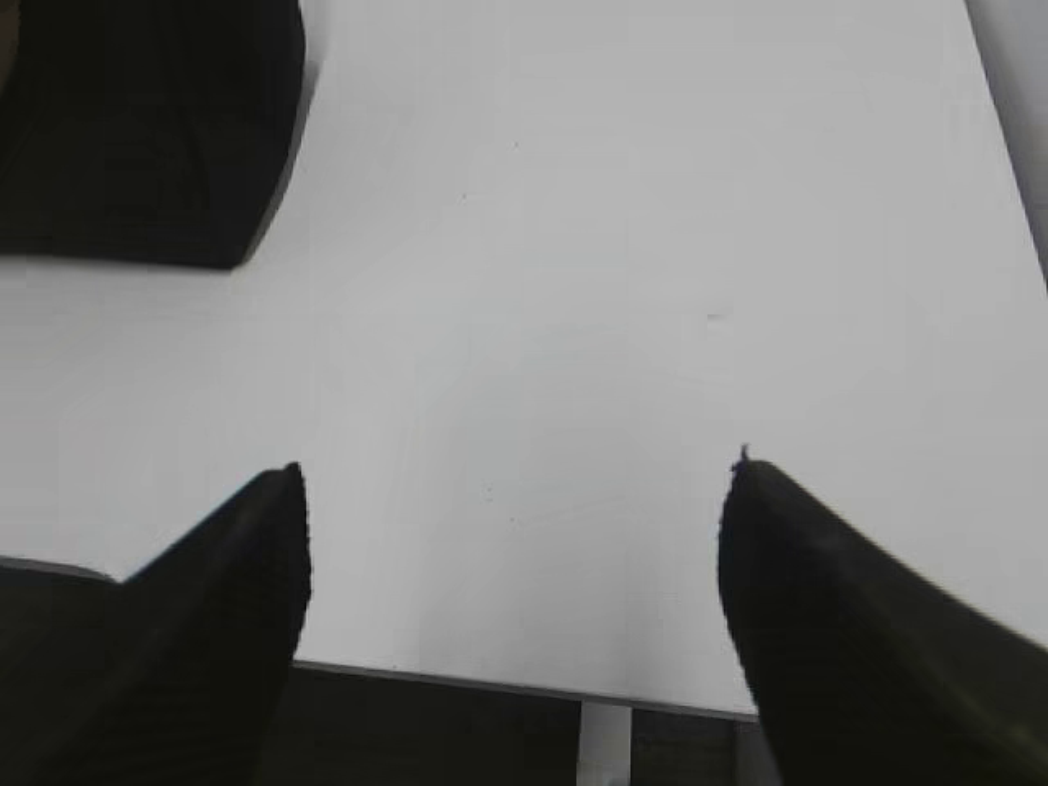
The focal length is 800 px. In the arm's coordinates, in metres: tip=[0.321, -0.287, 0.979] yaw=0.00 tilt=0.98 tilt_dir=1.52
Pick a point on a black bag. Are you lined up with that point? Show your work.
Black bag: at (149, 133)
Spot straight below the gripper: (472, 727)
Gap right in the picture ≈ -0.136 m
Gap up in the picture ≈ 0.211 m
Picture right, in the arm's axes = (cos(yaw), sin(yaw)) = (cos(0.00), sin(0.00)) = (1.000, 0.000)
Picture up, in the arm's axes = (-sin(yaw), cos(yaw)) = (0.000, 1.000)
Move = gap right · picture right + gap up · picture up = -0.136 · (1.000, 0.000) + 0.211 · (0.000, 1.000) = (-0.136, 0.211) m
Target = tip + move = (0.321, -0.287) + (-0.136, 0.211) = (0.185, -0.076) m
Length of the move = √((-0.136)² + 0.211²) = 0.251 m
Lined up (within 0.02 m)? 0.251 ≥ 0.02, so no
